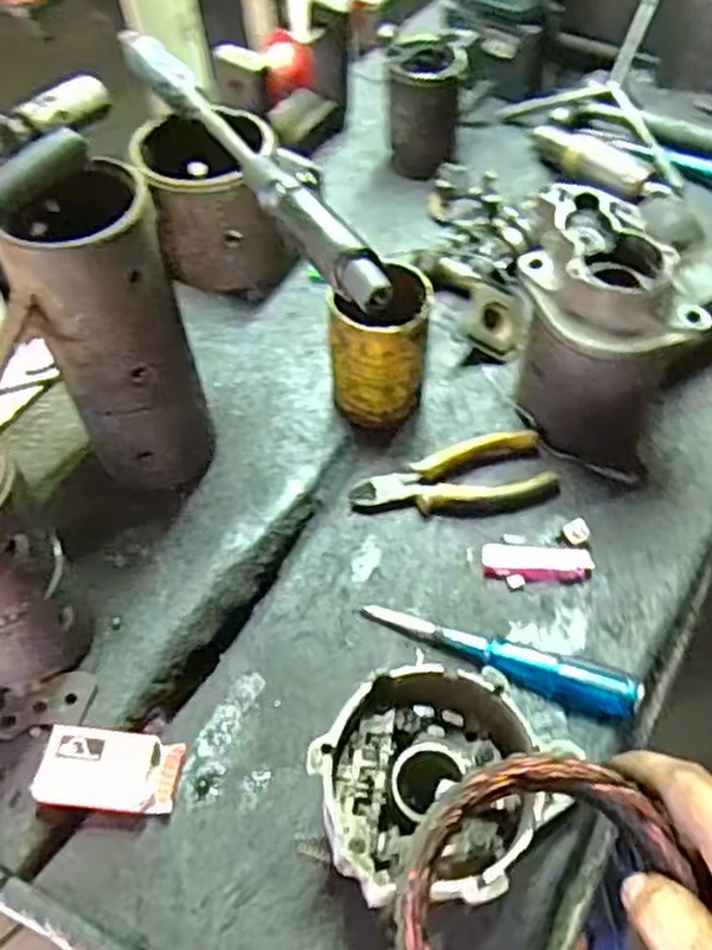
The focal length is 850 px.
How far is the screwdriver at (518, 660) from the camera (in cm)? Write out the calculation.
Edge pixels: (361, 614), (637, 706)
Actual size across the view ≈ 19.7 cm
Size in the image = √((637 - 361)² + (706 - 614)²) = 291 px
Distance = focal length · actual size / size in the image = 850 · 19.7 / 291 = 57.5 cm
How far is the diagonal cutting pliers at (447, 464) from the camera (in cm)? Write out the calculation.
Edge pixels: (348, 499), (538, 451)
Actual size across the view ≈ 15.1 cm
Size in the image = √((538 - 348)² + (499 - 451)²) = 196 px
Distance = focal length · actual size / size in the image = 850 · 15.1 / 196 = 65.5 cm
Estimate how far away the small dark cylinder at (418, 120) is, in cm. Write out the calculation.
Edge pixels: (422, 45), (427, 180)
Actual size across the view ≈ 13.7 cm
Size in the image = √((427 - 422)² + (180 - 45)²) = 135 px
Distance = focal length · actual size / size in the image = 850 · 13.7 / 135 = 86.3 cm
